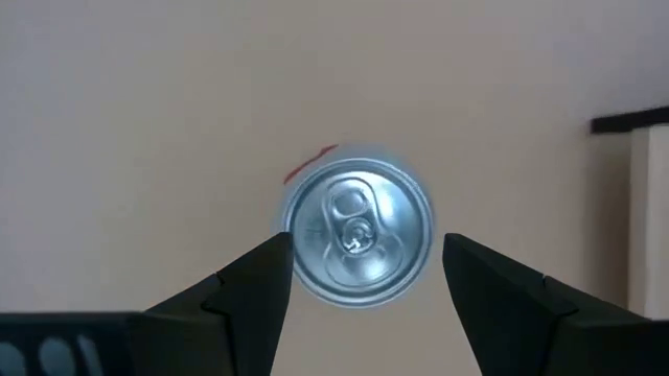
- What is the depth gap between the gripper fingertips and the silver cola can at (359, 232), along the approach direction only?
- Something like 0.4 in.
